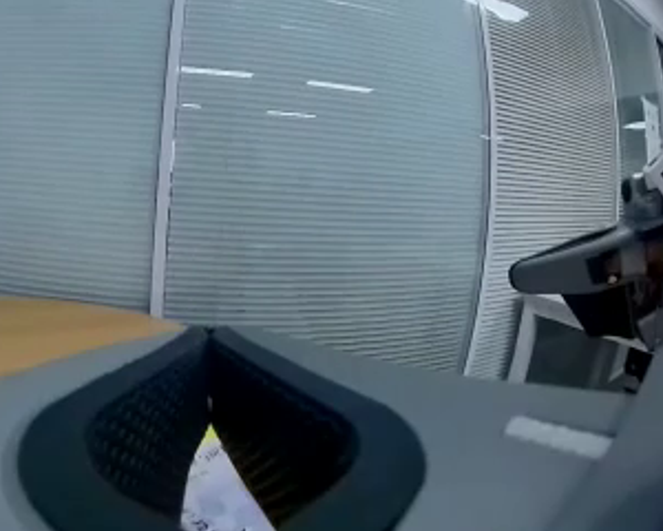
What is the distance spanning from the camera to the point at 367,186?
1.011 meters

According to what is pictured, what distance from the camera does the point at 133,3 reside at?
59.7 cm

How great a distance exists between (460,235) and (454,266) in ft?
0.349

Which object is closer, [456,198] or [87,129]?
[87,129]

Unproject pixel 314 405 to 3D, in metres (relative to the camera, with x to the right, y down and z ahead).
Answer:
(-0.003, 0.032, 0.078)

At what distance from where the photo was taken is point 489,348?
4.579 ft

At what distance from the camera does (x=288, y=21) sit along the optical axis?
31.35 inches

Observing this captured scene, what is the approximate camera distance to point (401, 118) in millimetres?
1015

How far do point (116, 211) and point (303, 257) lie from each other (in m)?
0.536

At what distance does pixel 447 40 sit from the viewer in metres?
1.046

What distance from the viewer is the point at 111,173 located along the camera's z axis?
2.279 ft

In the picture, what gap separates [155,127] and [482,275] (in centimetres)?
120.3

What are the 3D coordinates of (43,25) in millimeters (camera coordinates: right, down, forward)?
(-740, -619, 499)

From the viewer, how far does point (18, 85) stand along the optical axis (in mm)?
518

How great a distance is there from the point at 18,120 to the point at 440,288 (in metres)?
1.408

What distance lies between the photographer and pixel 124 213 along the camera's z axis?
734mm

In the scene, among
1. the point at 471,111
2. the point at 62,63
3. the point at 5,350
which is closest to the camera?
the point at 5,350

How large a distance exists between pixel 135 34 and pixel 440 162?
1.028m

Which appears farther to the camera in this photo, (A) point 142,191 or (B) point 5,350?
(A) point 142,191

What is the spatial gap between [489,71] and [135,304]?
1.426 meters

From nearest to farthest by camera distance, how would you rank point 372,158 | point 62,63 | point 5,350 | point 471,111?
point 5,350
point 62,63
point 372,158
point 471,111

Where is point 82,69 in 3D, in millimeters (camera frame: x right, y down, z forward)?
(-623, -489, 589)

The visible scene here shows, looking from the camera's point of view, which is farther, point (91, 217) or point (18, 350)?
point (91, 217)
